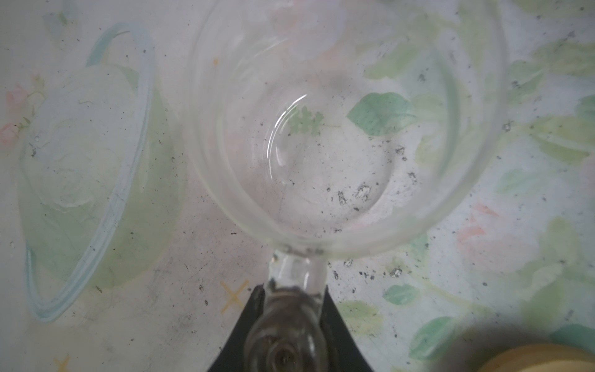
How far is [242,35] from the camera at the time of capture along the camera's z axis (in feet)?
0.571

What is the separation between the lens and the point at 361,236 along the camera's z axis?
150 millimetres

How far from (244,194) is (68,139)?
0.190 meters

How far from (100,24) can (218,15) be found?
12.7cm

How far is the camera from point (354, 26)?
0.158 m

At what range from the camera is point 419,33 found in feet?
0.488

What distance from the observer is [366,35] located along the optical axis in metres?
0.156

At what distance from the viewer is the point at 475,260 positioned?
0.137 meters

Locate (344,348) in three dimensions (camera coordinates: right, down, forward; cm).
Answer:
(1.6, 4.6, 6.1)

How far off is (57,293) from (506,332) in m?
0.363

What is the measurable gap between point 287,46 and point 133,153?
0.161 meters

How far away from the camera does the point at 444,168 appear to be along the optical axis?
0.467ft

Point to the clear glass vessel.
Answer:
[245, 206]

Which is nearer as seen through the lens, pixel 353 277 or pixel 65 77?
pixel 353 277

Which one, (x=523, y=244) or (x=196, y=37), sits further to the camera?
(x=196, y=37)

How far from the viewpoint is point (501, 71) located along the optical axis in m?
0.139

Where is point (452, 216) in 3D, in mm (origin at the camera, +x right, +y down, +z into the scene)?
(109, 24, 140)

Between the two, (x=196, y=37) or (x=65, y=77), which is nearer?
(x=196, y=37)
